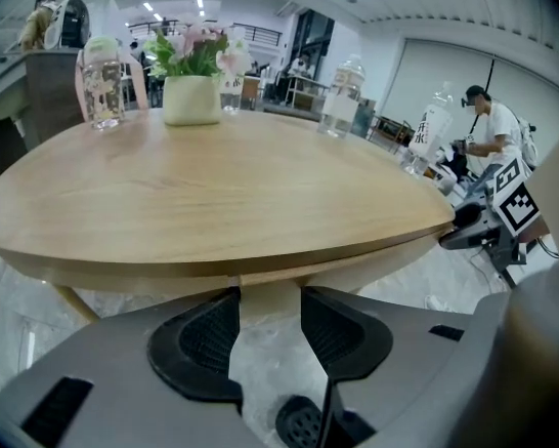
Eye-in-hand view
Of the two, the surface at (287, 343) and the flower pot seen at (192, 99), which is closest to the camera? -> flower pot seen at (192, 99)
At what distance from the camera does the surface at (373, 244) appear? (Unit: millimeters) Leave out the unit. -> 94
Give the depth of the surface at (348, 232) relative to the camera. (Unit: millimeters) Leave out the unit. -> 91
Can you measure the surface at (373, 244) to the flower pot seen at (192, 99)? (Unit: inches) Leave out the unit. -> 10.8
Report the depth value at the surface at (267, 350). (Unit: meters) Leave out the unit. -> 0.374
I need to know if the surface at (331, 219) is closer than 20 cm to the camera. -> yes
